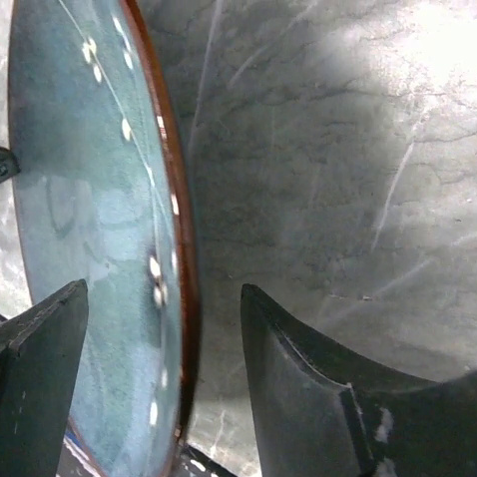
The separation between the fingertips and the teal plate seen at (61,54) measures 0.114 meters.
